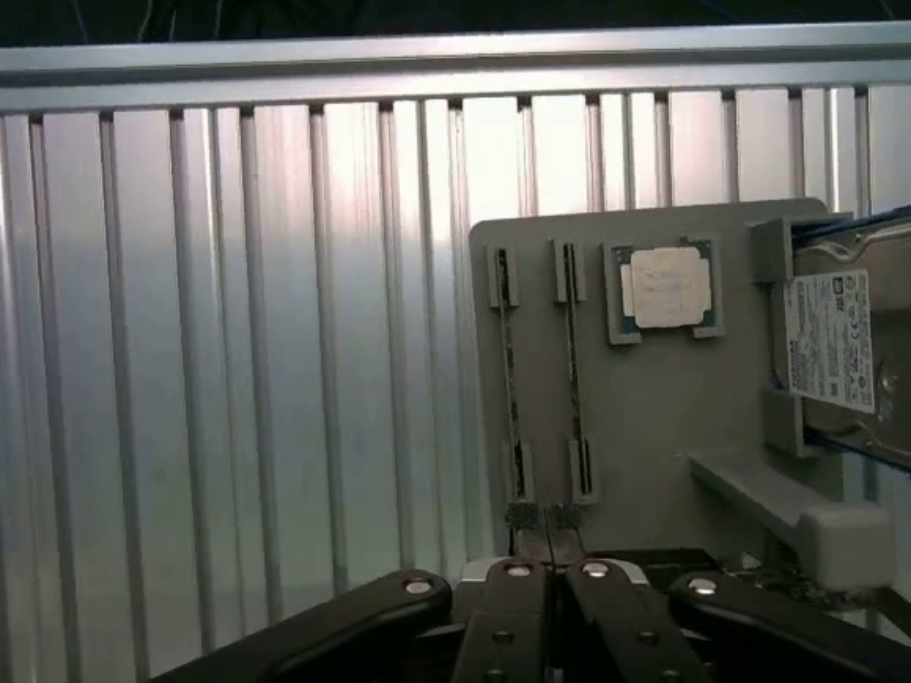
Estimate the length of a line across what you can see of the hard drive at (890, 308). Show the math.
Actual size ≈ 10.4 cm
Edges: (890, 214), (890, 463)
Size in pixels = 463 - 214 = 249 px
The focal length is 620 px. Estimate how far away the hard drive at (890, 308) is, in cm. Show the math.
Depth = focal length * actual size / size in pixels = 620 * 10.4 / 249 = 25.9 cm
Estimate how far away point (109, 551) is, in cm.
35.9
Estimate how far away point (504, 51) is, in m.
0.356
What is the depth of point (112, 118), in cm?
35.6
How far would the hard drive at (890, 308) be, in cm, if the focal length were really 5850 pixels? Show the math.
Depth = focal length * actual size / size in pixels = 5850 * 10.4 / 249 = 244.3 cm
